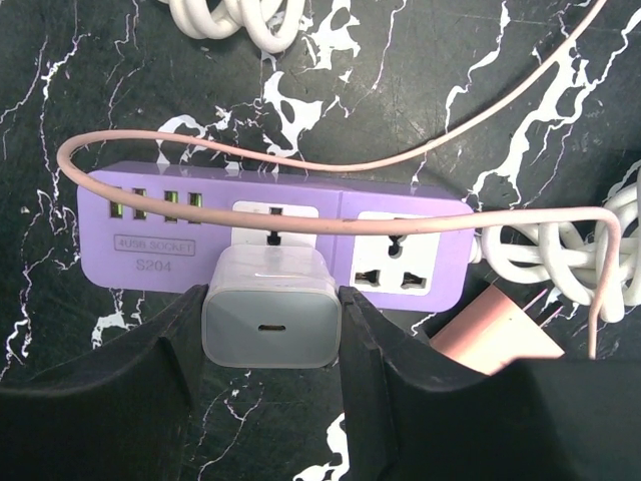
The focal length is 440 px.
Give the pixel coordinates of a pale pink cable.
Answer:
(552,212)

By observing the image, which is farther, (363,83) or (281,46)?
(363,83)

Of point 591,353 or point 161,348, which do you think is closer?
point 161,348

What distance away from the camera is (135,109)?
0.185 metres

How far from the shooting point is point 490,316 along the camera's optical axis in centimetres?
19.8

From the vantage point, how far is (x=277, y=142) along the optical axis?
7.61 inches

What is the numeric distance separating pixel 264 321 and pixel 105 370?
0.060 m

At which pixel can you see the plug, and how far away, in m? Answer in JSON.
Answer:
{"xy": [271, 321], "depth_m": 0.130}

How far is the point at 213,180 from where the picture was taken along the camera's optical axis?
164mm

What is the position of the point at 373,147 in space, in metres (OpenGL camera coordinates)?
(0.023, 0.041, -0.196)

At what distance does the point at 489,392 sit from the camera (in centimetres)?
4.1

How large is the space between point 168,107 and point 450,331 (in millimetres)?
165

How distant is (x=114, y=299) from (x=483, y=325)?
0.575 ft

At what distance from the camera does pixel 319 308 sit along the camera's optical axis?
13.1cm

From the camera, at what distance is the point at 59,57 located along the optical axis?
178 mm

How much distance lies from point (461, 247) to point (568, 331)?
9.7 cm

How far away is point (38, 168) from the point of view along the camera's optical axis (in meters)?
0.189

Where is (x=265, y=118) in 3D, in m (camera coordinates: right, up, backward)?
(-0.024, 0.053, -0.190)

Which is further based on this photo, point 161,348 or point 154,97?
point 154,97

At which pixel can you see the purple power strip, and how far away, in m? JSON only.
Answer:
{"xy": [145, 276], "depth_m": 0.174}
